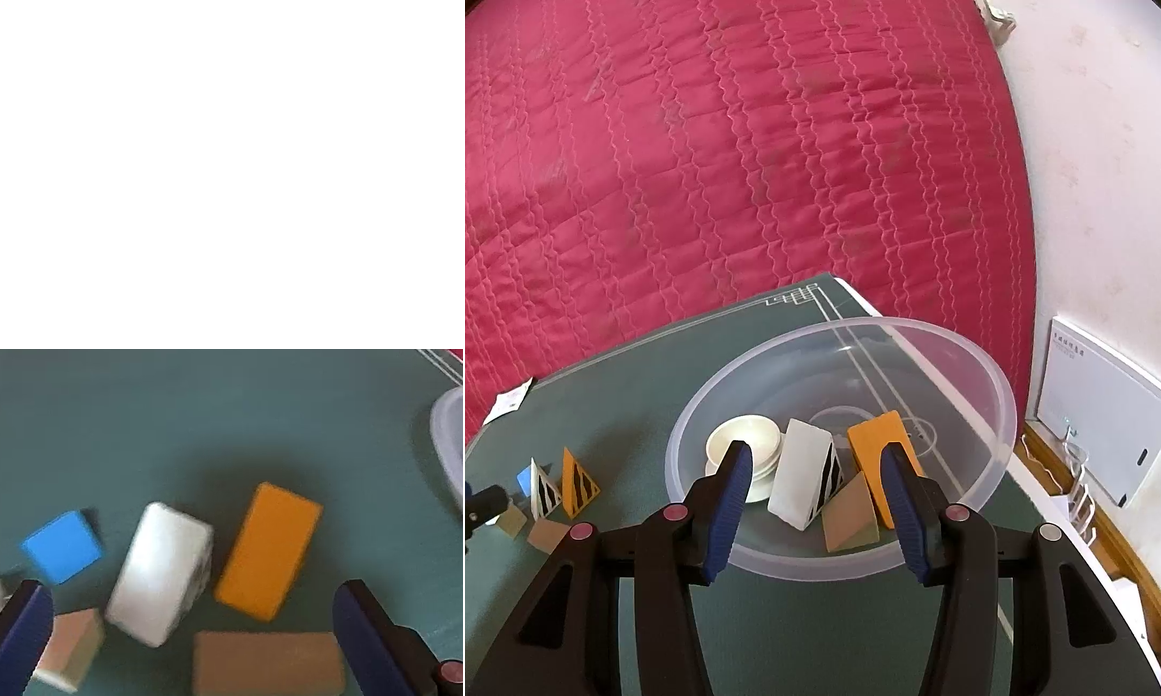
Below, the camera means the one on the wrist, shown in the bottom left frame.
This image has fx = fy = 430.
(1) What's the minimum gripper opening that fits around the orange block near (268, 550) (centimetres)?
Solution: The span of the orange block near (268, 550) from edge to edge is 3.2 centimetres.
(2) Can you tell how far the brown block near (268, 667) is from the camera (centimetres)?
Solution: The camera is separated from the brown block near (268, 667) by 15.5 centimetres.
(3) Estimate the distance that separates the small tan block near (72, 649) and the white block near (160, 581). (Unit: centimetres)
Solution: Measured point to point, the small tan block near (72, 649) and the white block near (160, 581) are 4.7 centimetres apart.
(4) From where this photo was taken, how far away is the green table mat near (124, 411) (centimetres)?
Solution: The estimated depth of the green table mat near (124, 411) from the camera is 31.5 centimetres.
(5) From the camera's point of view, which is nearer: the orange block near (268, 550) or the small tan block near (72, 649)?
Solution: Looking at the orange block near (268, 550) and the small tan block near (72, 649), the camera sits closer to the small tan block.
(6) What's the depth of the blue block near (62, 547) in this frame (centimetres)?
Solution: The blue block near (62, 547) has a depth from the camera of 20.2 centimetres.
